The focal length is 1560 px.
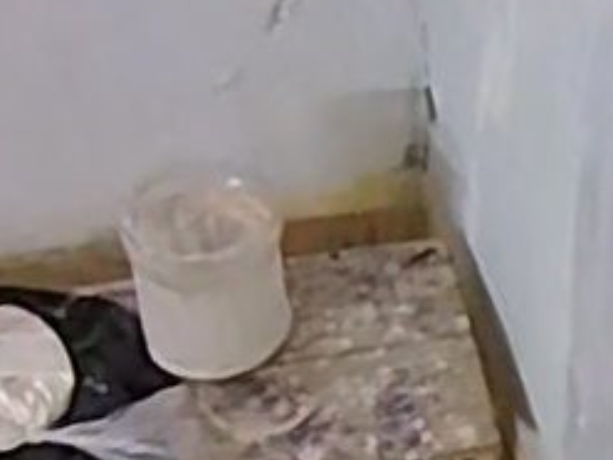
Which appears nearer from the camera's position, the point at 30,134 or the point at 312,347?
the point at 312,347

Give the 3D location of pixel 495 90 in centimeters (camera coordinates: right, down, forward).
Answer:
(16.7, -12.3, 137.3)

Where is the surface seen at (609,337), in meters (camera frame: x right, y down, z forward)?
(0.226, 0.080, 1.170)

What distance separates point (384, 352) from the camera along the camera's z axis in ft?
4.782

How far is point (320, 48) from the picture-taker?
61.56 inches

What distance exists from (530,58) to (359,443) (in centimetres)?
38.0

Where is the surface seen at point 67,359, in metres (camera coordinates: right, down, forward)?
(-0.220, 0.119, 1.451)

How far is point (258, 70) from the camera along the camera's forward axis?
1583 millimetres

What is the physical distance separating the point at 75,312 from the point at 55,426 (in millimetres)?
181

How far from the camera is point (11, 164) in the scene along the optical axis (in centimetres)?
171.3

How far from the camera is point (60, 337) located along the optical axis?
1503mm

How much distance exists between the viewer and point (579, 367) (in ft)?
4.148

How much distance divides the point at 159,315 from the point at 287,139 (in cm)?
33.6

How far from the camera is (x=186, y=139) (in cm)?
165.3

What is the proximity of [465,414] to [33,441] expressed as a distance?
0.387m

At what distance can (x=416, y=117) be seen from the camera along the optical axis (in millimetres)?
1623

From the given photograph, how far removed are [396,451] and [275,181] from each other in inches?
15.79

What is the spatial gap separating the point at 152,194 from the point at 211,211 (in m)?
0.061

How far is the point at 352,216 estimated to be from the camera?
1684 millimetres
